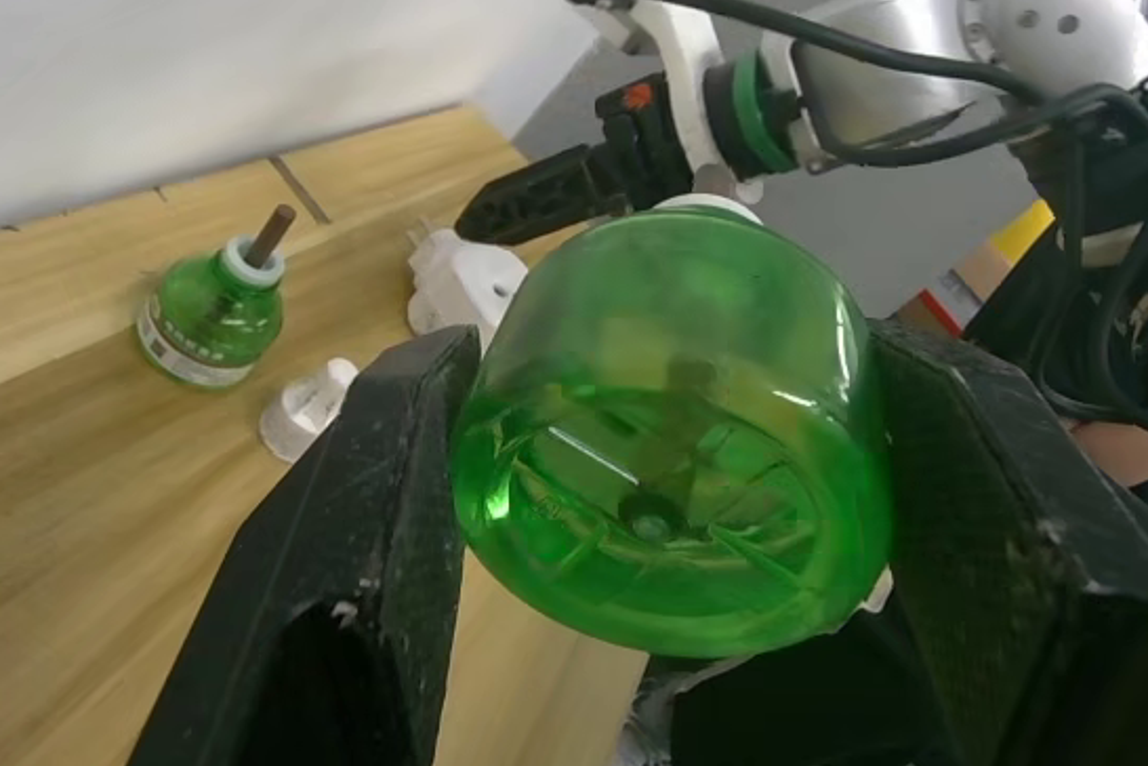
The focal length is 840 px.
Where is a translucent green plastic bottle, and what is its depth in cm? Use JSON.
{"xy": [667, 464], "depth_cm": 8.2}
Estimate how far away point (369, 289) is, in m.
0.40
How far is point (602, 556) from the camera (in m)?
0.09
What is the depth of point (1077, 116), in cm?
26.6
